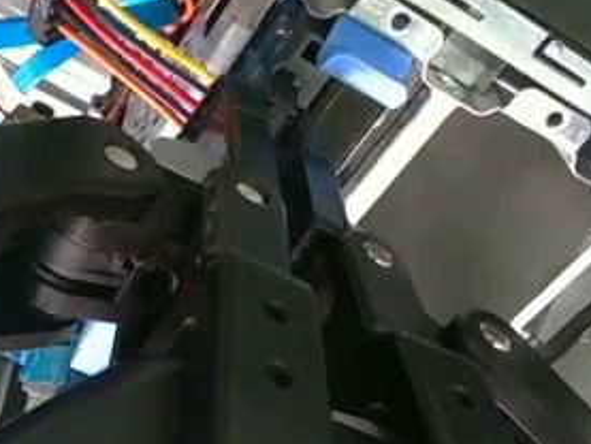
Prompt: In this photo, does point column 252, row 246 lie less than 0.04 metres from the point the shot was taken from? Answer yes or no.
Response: no

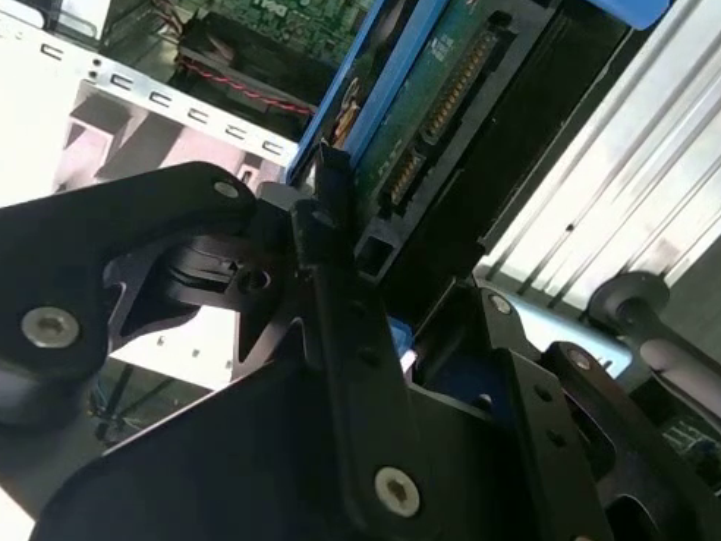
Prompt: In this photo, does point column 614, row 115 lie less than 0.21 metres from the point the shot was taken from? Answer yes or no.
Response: no

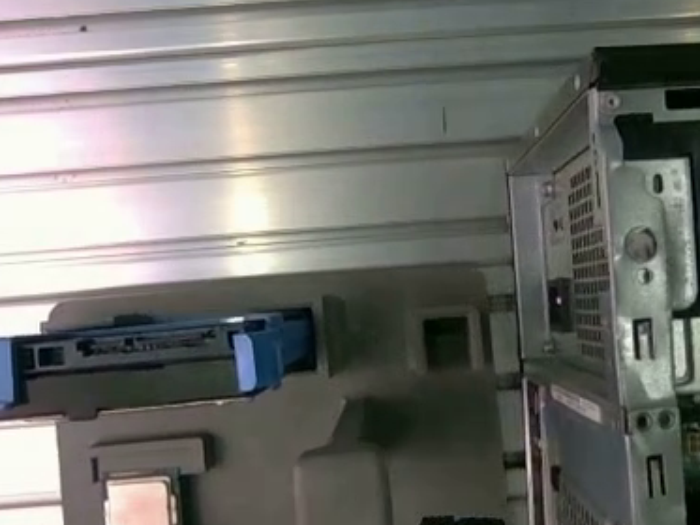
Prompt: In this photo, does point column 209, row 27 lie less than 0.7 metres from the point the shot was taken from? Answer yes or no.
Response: yes

